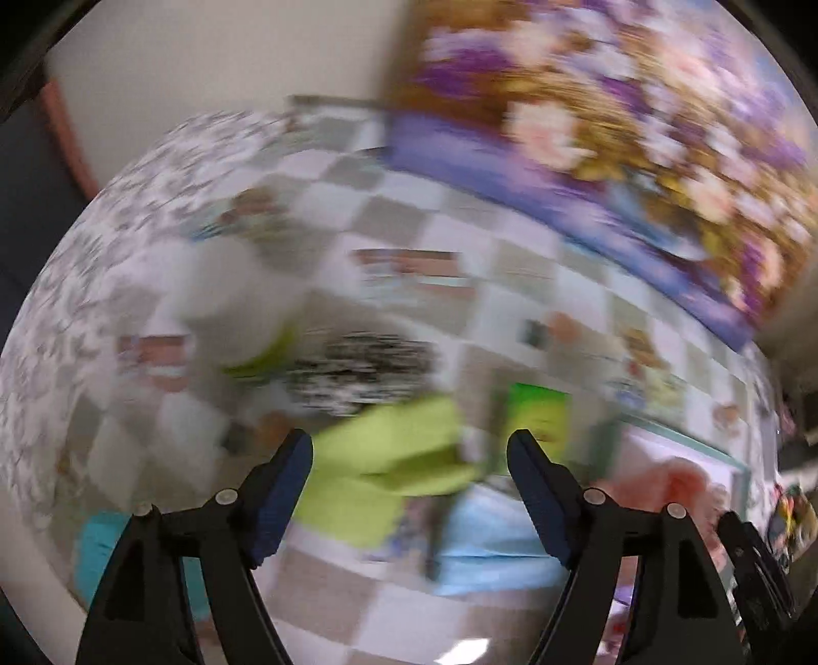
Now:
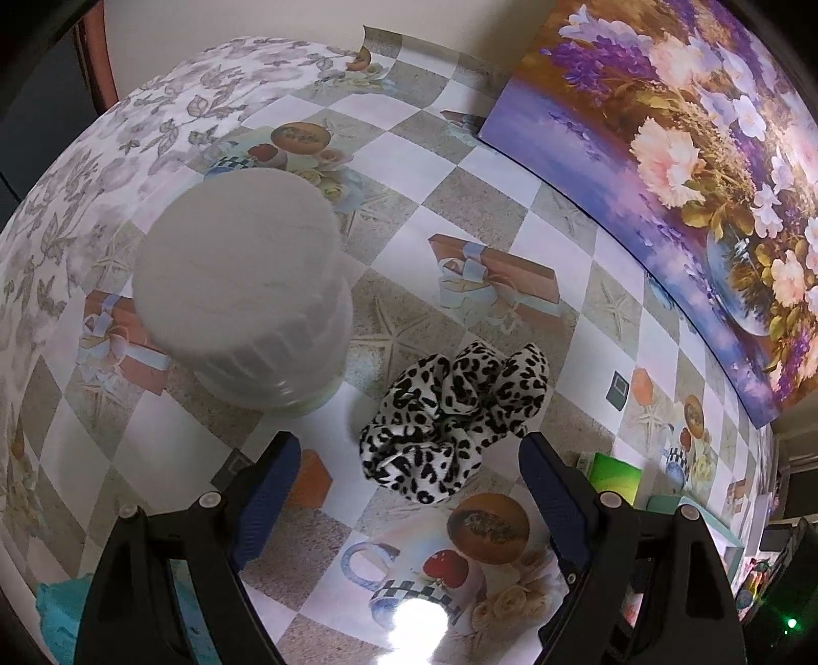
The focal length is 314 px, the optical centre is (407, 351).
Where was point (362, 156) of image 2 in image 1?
[299, 205]
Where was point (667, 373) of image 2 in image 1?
[594, 313]
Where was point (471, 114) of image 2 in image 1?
[382, 147]
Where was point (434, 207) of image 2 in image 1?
[354, 230]
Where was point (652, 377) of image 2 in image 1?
[574, 318]
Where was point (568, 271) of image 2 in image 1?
[473, 251]
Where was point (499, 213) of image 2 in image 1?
[410, 220]
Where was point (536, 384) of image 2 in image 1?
moved
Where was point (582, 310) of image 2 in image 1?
[488, 277]
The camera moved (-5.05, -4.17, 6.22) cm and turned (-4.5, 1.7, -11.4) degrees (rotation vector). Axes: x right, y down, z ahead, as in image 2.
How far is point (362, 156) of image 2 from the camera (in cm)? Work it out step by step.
In image 1: (299, 205)
Lens distortion: too large to triangulate
Estimated depth ≈ 20.2 cm
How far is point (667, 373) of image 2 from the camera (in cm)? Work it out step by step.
In image 1: (594, 313)
Lens distortion: too large to triangulate
Estimated depth ≈ 21.0 cm
